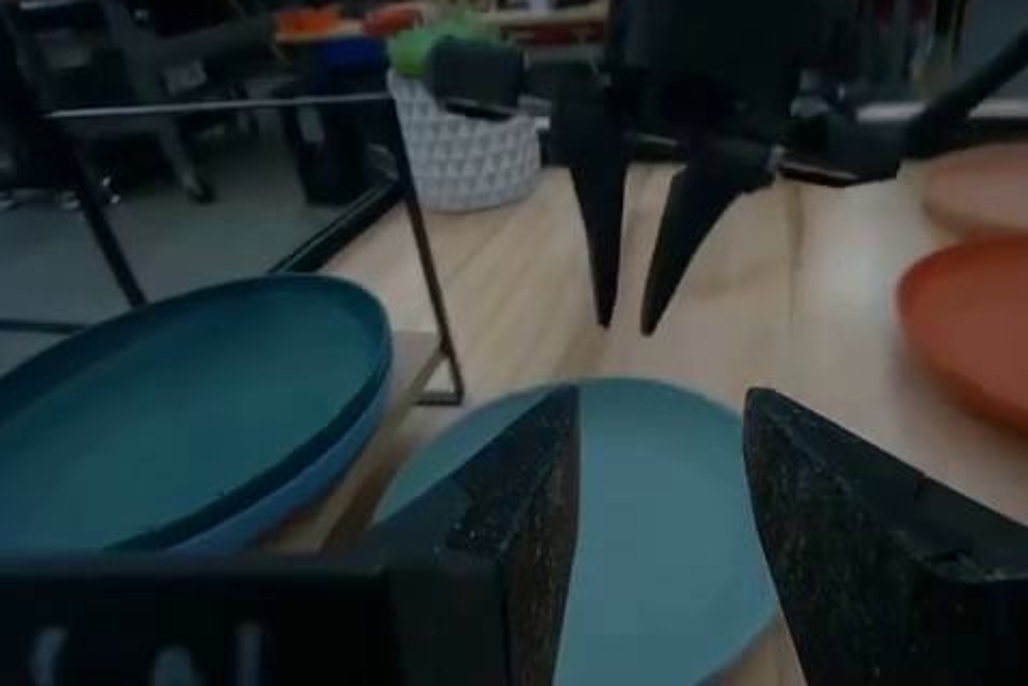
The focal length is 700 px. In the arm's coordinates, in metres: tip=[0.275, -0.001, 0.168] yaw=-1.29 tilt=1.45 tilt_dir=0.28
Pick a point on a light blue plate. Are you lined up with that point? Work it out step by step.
Light blue plate: pixel (673, 592)
Where the gripper would land, going straight down: below the image
Offset right in the image ~ 0.005 m
Offset up in the image ~ 0.112 m
Image right, in the arm's axes = (cos(yaw), sin(yaw)) = (cos(-1.29), sin(-1.29)) = (0.277, -0.961)
Image up, in the arm's axes = (-sin(yaw), cos(yaw)) = (0.961, 0.277)
Move = offset right * image right + offset up * image up = 0.005 * (0.277, -0.961) + 0.112 * (0.961, 0.277) = (0.109, 0.026) m
Target = tip + move = (0.275, -0.001) + (0.109, 0.026) = (0.384, 0.025) m
Distance to move = sqrt(0.109**2 + 0.026**2) = 0.112 m
Lined up (within 0.02 m)? 0.112 >= 0.02, so no
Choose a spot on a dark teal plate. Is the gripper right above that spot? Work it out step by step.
Dark teal plate: pixel (175, 428)
Where the gripper would land, going straight down: below the image
Offset right in the image ~ -0.218 m
Offset up in the image ~ 0.170 m
Image right, in the arm's axes = (cos(yaw), sin(yaw)) = (cos(-1.29), sin(-1.29)) = (0.277, -0.961)
Image up, in the arm's axes = (-sin(yaw), cos(yaw)) = (0.961, 0.277)
Move = offset right * image right + offset up * image up = -0.218 * (0.277, -0.961) + 0.170 * (0.961, 0.277) = (0.103, 0.257) m
Target = tip + move = (0.275, -0.001) + (0.103, 0.257) = (0.378, 0.256) m
Distance to move = sqrt(0.103**2 + 0.257**2) = 0.277 m
Lined up (within 0.02 m)? 0.277 >= 0.02, so no
